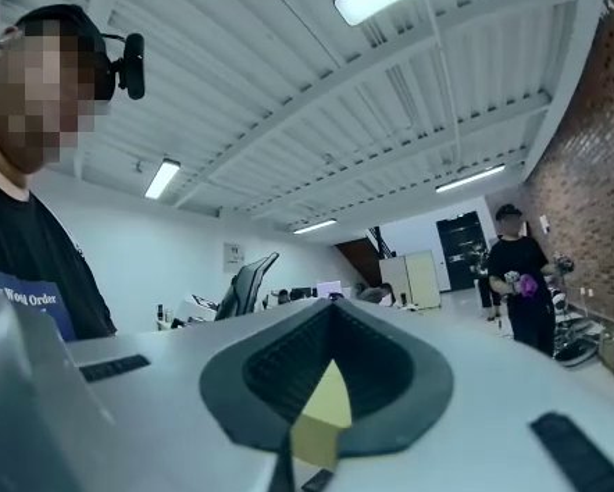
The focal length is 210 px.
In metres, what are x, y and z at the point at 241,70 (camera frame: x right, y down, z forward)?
(-0.589, -1.401, 1.326)

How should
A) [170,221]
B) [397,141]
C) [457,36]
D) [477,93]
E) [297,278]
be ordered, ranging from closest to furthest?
1. [457,36]
2. [477,93]
3. [397,141]
4. [170,221]
5. [297,278]

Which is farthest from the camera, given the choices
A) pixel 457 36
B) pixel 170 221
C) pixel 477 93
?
pixel 170 221

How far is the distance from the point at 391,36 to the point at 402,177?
2595 mm

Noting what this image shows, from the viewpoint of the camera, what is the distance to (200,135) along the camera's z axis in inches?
82.66

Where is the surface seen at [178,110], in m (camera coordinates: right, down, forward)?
(-1.351, -1.294, 1.695)

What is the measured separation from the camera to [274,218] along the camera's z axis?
5140 millimetres

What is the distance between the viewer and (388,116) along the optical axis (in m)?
1.890

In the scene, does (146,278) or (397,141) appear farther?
(146,278)

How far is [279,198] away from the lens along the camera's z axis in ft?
12.901

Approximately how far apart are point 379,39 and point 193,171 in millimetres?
2922

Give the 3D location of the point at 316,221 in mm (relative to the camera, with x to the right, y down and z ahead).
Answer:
(217, -590, 5130)

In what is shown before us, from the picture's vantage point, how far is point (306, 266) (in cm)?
576.2

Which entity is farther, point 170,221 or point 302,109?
point 170,221

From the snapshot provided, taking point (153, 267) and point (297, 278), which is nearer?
point (153, 267)

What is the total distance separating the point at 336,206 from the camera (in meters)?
4.593

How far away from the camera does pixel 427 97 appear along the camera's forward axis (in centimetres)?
158.3

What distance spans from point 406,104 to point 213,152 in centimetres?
239.1

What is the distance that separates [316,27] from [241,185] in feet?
8.917

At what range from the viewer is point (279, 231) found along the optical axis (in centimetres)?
534.8

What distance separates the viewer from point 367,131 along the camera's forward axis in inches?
84.79

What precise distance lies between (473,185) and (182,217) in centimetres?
568.4

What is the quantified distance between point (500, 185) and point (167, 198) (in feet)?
20.975
